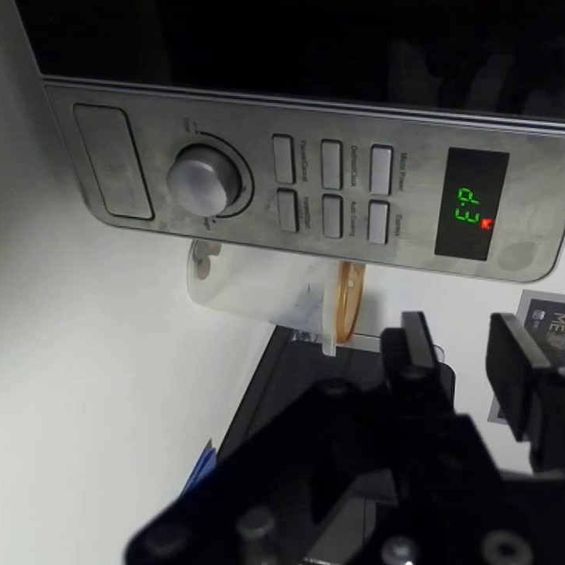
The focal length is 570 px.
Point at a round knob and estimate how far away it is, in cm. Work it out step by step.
Location: (202, 182)
Opposite edges: (175, 162), (235, 202)
Size in pixels = √((235 − 175)² + (202 − 162)²) = 72 px
True size ≈ 3.0 cm
Depth = focal length × true size ÷ size in pixels = 570 × 3.0 ÷ 72 = 23.8 cm
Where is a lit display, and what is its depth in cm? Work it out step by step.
Location: (472, 177)
Opposite edges: (442, 199), (498, 207)
Size in pixels = √((498 − 442)² + (207 − 199)²) = 57 px
True size ≈ 2.4 cm
Depth = focal length × true size ÷ size in pixels = 570 × 2.4 ÷ 57 = 24.0 cm
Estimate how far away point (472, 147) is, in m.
0.23
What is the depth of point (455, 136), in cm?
22.4
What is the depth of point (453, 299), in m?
0.90
